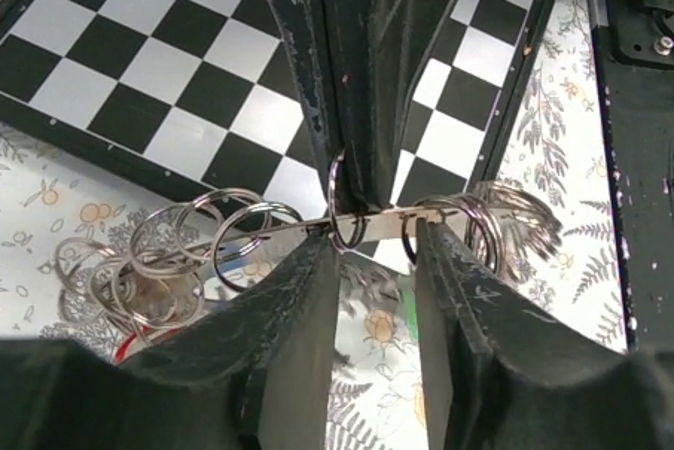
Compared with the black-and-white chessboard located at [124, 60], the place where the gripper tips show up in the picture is lower.
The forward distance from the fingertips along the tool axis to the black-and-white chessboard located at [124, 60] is 20.6 cm.
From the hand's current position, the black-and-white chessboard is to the left.
